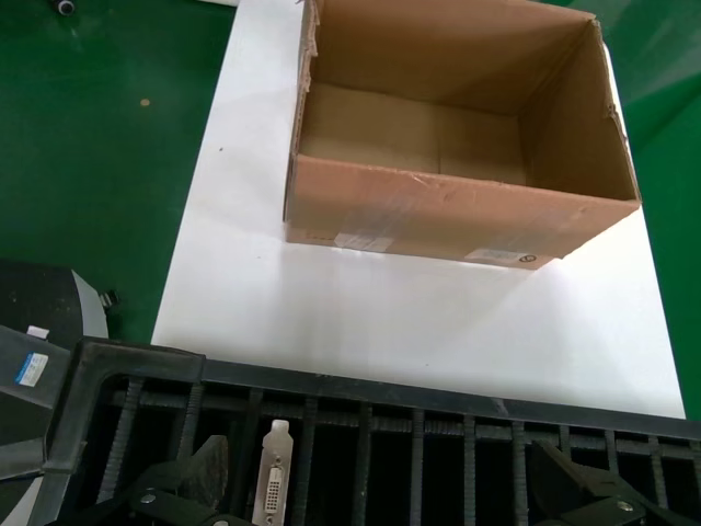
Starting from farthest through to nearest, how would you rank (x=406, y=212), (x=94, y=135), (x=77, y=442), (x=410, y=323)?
(x=94, y=135) > (x=410, y=323) > (x=406, y=212) > (x=77, y=442)

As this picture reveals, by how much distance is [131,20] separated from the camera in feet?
4.508

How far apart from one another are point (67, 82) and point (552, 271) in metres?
1.414

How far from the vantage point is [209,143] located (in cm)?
50.8

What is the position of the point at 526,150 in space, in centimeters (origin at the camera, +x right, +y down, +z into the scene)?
(23.3, -15.5, 57.4)

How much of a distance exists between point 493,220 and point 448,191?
0.071 m

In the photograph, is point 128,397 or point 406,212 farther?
point 406,212

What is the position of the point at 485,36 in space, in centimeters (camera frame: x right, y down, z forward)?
(15.2, -26.2, 48.6)

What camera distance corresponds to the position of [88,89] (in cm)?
125.4

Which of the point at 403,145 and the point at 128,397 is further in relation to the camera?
the point at 403,145

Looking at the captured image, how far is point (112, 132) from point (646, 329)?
4.410ft

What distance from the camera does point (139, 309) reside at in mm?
1057

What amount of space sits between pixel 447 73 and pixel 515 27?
3.62 inches

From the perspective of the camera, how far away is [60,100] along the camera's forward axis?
1223 mm

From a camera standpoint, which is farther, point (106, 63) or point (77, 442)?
point (106, 63)

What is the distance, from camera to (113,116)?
4.064ft

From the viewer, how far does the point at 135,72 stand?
1.306 metres

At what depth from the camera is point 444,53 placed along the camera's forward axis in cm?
50.9

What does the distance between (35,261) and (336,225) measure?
98.9 cm

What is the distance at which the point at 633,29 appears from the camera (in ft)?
4.116

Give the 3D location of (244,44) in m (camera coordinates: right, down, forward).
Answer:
(-0.145, -0.297, 0.571)

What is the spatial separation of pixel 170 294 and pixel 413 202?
0.259 m

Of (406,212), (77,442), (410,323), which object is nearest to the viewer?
(77,442)
